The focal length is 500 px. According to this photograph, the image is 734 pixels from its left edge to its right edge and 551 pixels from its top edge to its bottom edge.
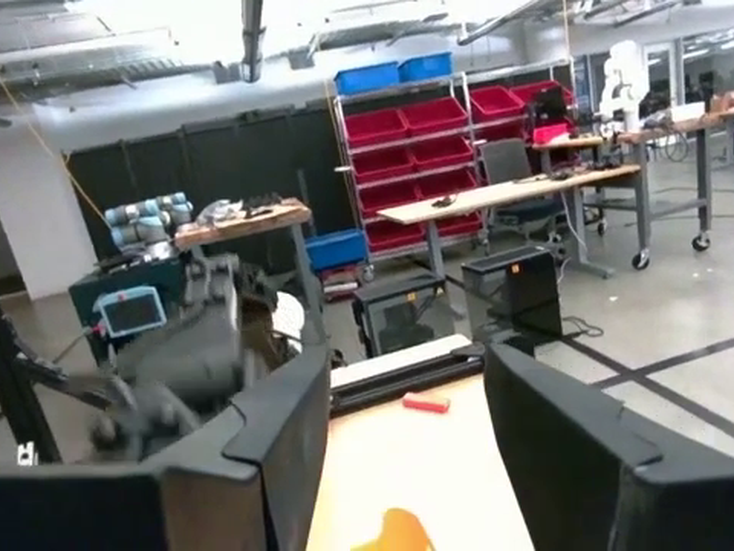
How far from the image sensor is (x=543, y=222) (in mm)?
3926

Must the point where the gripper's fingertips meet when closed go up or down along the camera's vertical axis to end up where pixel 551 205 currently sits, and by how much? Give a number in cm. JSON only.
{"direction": "up", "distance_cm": 56.2}

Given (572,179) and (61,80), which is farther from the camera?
(61,80)

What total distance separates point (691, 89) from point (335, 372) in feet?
18.849

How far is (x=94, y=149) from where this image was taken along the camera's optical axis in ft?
14.525

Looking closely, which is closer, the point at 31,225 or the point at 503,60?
the point at 31,225

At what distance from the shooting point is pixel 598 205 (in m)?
3.885

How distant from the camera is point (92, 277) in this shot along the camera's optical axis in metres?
2.528

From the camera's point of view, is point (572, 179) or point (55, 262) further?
point (55, 262)

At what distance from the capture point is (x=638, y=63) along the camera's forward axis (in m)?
3.314

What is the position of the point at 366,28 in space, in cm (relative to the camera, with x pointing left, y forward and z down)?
(0.9, 489.5, -245.7)

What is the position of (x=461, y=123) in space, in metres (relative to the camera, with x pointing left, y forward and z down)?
(-0.841, 4.423, -1.363)

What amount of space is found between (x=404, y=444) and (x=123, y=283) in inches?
88.76

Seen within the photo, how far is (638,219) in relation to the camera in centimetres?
358.8

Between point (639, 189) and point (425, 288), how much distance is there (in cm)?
198.1

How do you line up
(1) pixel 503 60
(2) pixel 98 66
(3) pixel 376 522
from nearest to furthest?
(3) pixel 376 522 → (2) pixel 98 66 → (1) pixel 503 60

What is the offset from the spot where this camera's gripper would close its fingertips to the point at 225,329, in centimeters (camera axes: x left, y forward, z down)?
(11.4, 25.2, 2.1)

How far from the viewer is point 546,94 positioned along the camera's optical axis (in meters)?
4.517

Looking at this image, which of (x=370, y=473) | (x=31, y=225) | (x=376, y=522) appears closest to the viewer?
(x=376, y=522)

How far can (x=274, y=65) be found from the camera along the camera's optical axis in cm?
498.3

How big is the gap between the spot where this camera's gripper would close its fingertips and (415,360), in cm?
83.2

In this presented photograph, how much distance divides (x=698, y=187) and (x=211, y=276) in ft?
14.180

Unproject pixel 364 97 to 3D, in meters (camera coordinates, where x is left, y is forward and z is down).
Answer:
(0.021, 4.217, -1.523)

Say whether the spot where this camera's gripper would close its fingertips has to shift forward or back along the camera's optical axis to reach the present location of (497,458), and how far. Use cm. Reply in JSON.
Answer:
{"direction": "forward", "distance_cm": 52.7}

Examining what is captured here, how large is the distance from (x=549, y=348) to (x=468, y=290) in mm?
541

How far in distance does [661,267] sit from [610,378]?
1639 millimetres

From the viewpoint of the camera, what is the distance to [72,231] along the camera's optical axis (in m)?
4.903
